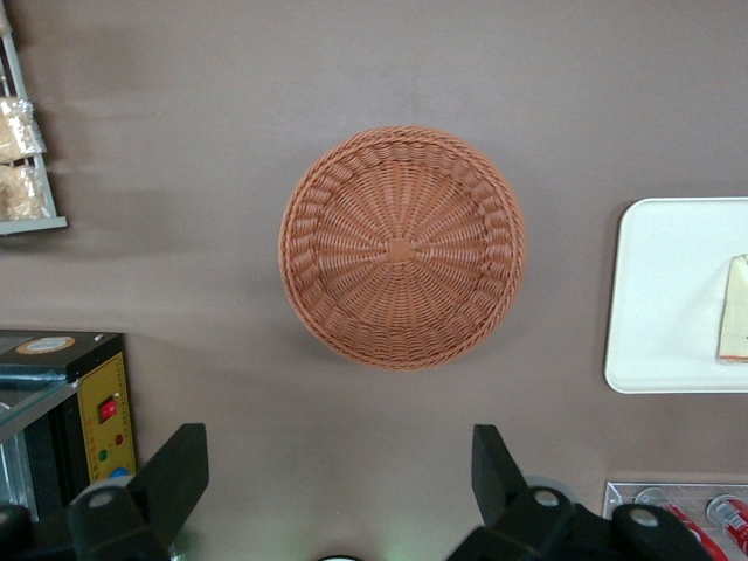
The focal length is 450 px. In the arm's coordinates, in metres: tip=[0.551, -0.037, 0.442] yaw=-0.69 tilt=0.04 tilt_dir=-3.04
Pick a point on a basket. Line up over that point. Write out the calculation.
Basket: at (400, 246)
Where the gripper would land: (375, 261)
Gap right in the picture ≈ 0.031 m
Gap up in the picture ≈ 0.020 m
Picture right, in the arm's axes = (cos(yaw), sin(yaw)) = (cos(-0.69), sin(-0.69)) = (0.771, -0.637)
Picture up, in the arm's axes = (-sin(yaw), cos(yaw)) = (0.637, 0.771)
Move = gap right * picture right + gap up * picture up = 0.031 * (0.771, -0.637) + 0.020 * (0.637, 0.771) = (0.037, -0.004) m
Target = tip + move = (0.551, -0.037) + (0.037, -0.004) = (0.588, -0.041) m
Distance to move = sqrt(0.037^2 + (-0.004)^2) = 0.037 m
Lined up before the move (within 0.02 m)? 0.037 >= 0.02, so no
